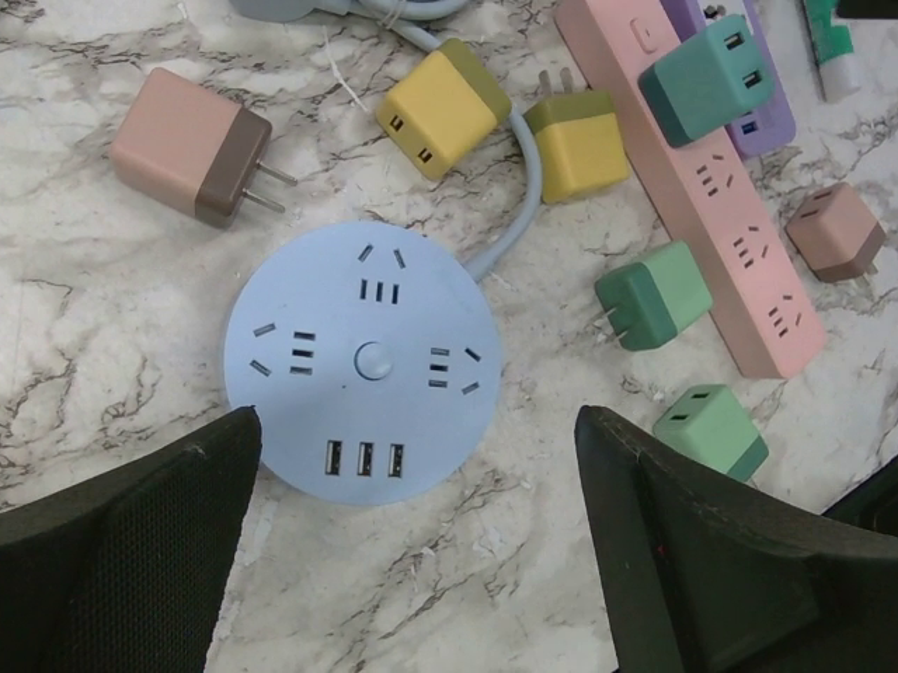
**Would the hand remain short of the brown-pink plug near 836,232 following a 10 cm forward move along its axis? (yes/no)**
yes

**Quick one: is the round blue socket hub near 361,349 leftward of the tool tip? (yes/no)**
yes

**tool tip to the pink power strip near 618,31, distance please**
24.0 cm

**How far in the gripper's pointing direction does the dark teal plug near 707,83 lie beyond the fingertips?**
17.4 cm

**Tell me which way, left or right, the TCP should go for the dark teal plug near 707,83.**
right

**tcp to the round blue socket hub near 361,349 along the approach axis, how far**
6.3 cm

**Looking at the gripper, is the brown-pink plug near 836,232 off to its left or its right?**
right

